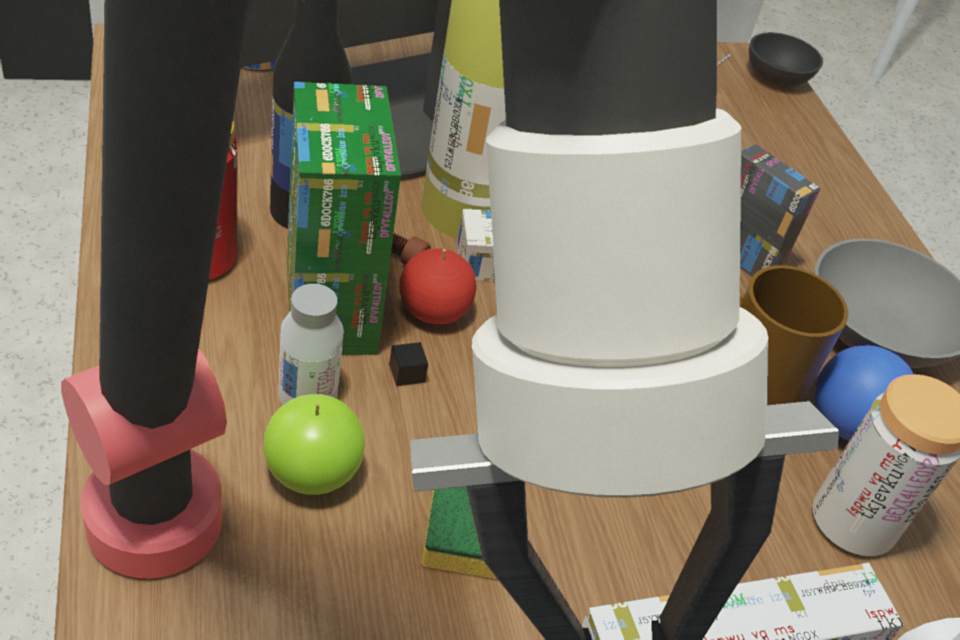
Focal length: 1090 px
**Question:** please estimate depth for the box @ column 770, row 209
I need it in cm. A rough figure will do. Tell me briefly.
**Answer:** The depth is 92 cm.

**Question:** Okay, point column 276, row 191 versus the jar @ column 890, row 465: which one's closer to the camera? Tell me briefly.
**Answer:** It's the jar @ column 890, row 465.

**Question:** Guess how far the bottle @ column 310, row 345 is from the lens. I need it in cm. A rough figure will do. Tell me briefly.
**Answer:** Roughly 73 cm from the viewpoint.

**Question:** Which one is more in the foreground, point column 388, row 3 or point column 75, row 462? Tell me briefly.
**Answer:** point column 75, row 462

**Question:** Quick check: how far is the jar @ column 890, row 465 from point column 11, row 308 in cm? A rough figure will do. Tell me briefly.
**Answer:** That's roughly 135 cm.

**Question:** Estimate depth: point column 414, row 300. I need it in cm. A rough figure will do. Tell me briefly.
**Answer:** 83 cm.

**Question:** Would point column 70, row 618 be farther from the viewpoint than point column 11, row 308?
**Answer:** no

